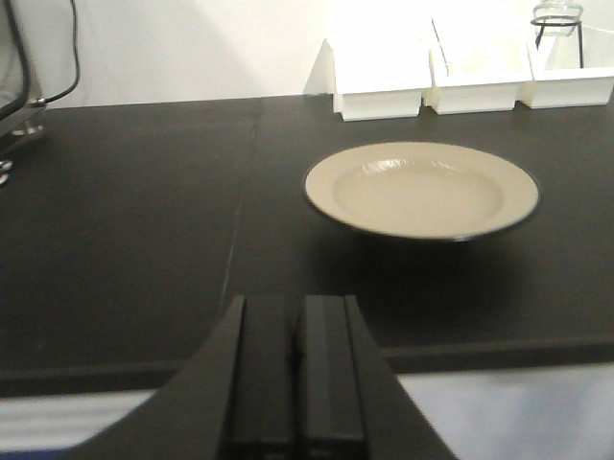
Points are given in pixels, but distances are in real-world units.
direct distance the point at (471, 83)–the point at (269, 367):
78.7 centimeters.
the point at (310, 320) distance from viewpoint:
10.4 centimeters.
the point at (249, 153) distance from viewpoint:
71.5 centimeters.
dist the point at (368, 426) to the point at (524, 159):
63.4 centimeters.
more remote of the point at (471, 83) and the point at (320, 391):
The point at (471, 83).
